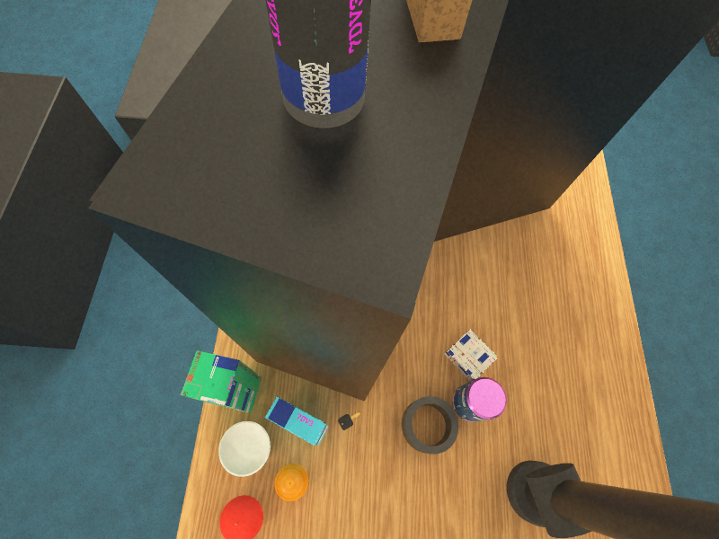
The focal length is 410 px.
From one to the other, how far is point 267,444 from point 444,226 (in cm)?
58.1

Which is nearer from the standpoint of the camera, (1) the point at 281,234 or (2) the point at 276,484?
(1) the point at 281,234

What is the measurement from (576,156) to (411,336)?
1.619 feet

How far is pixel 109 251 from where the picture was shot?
1.732 metres

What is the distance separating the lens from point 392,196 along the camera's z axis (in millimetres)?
305

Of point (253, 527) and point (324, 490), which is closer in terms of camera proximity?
point (253, 527)

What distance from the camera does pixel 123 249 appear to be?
173.8 cm

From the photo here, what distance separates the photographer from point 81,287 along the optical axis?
62.11 inches

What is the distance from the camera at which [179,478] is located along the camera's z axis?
1.419m

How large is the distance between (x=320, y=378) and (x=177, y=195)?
51.6 cm

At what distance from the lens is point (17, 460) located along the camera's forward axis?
55.94 inches

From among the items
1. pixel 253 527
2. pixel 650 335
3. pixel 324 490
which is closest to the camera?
pixel 253 527

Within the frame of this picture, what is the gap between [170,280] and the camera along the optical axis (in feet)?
1.374

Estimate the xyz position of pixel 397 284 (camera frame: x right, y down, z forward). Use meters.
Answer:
(0.026, 0.010, 0.278)

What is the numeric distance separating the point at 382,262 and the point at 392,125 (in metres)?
0.121

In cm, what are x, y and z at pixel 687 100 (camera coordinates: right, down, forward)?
(175.2, -90.4, 219.2)

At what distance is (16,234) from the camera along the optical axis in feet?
4.134
